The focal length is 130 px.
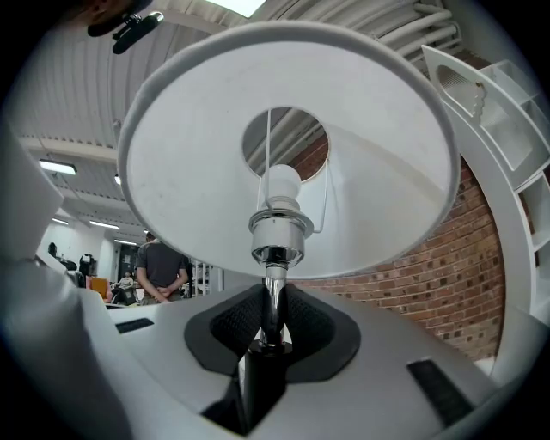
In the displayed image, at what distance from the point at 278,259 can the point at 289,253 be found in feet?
0.03

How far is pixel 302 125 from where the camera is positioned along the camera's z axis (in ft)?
3.73

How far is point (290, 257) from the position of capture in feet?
0.34

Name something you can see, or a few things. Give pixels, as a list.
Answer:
- chrome stem (272, 310)
- bulb socket (277, 235)

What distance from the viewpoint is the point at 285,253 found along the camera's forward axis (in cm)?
10.4

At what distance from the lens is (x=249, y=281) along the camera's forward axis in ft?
4.61

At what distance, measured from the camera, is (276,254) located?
0.10 m

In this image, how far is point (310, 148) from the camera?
135.1 cm

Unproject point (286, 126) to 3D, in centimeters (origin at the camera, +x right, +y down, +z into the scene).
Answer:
(11.4, -93.9, 114.4)

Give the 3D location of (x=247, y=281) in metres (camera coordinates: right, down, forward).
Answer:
(-0.314, 0.710, 1.393)

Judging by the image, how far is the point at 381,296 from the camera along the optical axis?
2.038 feet

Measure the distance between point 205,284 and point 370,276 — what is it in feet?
6.09

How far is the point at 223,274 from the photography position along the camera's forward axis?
1.25m
